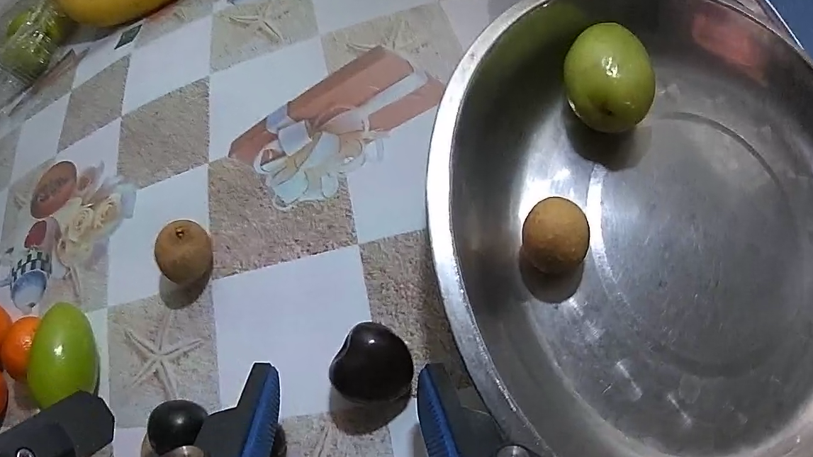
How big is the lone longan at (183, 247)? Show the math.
Actual size ≈ 2.8 cm
Opposite edges: (183, 219), (183, 287)
Apparent size = 287 − 219 = 68 px
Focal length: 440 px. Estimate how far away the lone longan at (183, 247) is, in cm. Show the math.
Distance from the camera = focal length × actual size ÷ apparent size = 440 × 2.8 ÷ 68 = 18.1 cm
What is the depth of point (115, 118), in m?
0.238
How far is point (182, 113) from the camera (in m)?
0.219
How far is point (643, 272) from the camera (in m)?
0.133
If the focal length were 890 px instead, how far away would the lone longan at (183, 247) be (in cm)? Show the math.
Distance from the camera = focal length × actual size ÷ apparent size = 890 × 2.8 ÷ 68 = 36.6 cm
